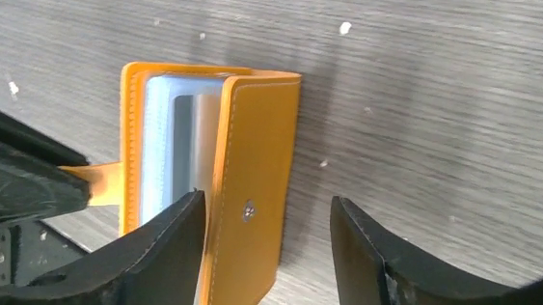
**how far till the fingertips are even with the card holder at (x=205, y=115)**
3.0 centimetres

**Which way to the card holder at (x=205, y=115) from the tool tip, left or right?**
Left

